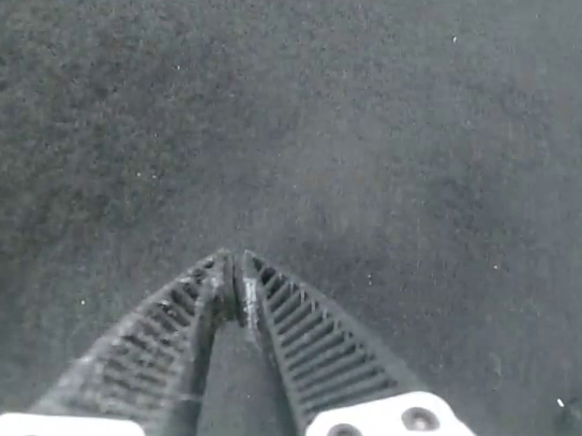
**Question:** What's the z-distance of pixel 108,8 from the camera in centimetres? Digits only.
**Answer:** 16.8

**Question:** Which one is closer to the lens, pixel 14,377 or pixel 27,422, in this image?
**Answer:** pixel 27,422

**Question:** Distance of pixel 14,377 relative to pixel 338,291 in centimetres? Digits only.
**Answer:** 10.2

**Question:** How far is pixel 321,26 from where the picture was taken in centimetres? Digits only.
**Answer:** 18.6

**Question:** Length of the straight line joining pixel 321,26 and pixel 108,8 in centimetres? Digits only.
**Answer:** 7.8

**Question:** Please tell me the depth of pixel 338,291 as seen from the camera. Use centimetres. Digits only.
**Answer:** 16.7

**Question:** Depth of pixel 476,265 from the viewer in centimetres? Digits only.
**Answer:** 18.3

